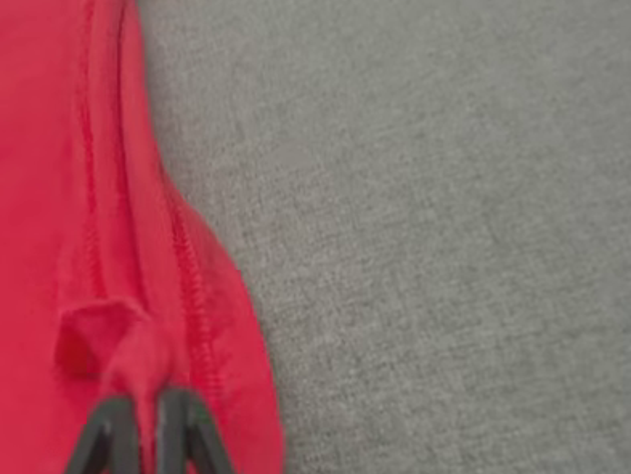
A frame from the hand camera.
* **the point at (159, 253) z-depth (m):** 0.17
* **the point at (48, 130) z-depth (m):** 0.24
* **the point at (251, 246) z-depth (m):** 0.20
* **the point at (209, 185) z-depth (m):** 0.21
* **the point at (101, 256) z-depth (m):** 0.17
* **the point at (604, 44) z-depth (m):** 0.23
